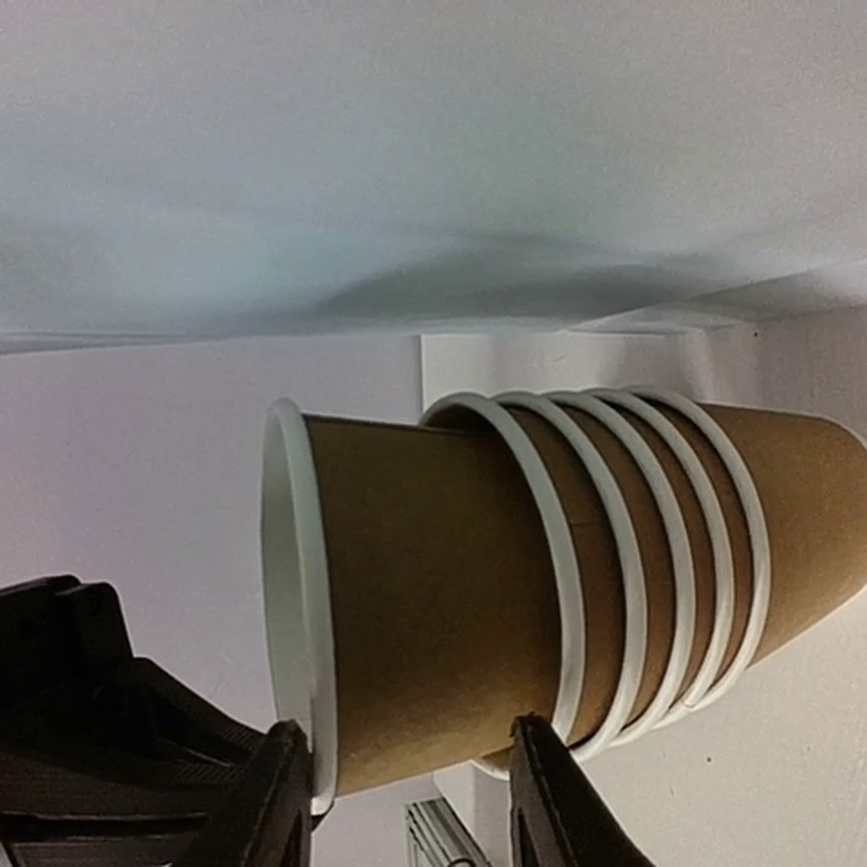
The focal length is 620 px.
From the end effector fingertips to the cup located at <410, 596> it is 1.1in.
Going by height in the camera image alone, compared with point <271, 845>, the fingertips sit higher.
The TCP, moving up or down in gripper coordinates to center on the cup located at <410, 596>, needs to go 0.9in up.
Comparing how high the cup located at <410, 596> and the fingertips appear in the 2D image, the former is higher.
